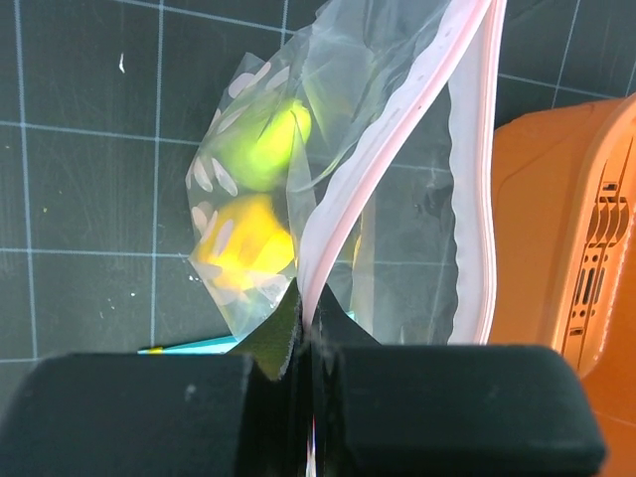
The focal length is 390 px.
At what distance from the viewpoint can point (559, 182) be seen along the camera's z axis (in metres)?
0.296

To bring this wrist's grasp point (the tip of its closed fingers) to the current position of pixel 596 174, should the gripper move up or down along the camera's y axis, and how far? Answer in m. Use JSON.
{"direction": "up", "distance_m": 0.065}

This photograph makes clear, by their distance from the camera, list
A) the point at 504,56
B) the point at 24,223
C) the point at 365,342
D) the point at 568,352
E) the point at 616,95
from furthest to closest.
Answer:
the point at 568,352 → the point at 616,95 → the point at 504,56 → the point at 24,223 → the point at 365,342

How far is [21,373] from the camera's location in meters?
0.366

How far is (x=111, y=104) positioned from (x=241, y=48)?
0.123m

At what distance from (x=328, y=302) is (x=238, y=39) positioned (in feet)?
1.008

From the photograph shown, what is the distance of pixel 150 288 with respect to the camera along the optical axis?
1.238ft

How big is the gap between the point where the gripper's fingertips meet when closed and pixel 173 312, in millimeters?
284

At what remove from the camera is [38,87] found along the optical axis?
31.4 centimetres

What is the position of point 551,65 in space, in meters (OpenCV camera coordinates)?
(0.258, -0.195, 0.428)

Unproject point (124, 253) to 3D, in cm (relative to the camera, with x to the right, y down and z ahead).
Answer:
(-18.2, 1.2, 36.3)

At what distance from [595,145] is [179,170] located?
0.334 meters

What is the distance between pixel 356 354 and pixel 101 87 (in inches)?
14.62

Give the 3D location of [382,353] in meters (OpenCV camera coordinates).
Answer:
(0.006, 0.010, 0.035)

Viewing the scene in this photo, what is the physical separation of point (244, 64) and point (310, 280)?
0.298 meters

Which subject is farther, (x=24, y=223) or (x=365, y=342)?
(x=24, y=223)

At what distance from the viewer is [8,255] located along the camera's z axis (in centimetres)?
33.8

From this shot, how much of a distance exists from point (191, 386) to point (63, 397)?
0.41 inches

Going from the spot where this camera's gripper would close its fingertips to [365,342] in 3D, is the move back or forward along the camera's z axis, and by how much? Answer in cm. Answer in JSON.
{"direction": "back", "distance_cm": 6.5}

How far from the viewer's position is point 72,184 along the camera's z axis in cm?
33.7

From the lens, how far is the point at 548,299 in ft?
1.007

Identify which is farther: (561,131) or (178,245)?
(178,245)

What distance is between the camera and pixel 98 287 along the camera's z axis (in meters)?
0.365

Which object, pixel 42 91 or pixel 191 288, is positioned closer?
pixel 42 91

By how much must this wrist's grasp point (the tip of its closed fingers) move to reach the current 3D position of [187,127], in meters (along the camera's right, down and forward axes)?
(-0.115, -0.120, 0.201)

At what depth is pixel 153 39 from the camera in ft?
1.070

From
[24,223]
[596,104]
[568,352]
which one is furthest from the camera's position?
[568,352]
